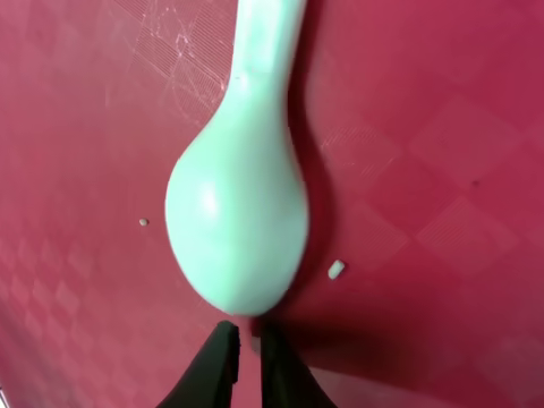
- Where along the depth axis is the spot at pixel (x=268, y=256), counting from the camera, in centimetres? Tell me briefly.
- Its depth is about 7.4 centimetres.
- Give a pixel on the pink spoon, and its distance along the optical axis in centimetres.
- This image doesn't seem to have a pink spoon in it.
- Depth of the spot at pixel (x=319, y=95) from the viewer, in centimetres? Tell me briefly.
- Its depth is about 7.0 centimetres.
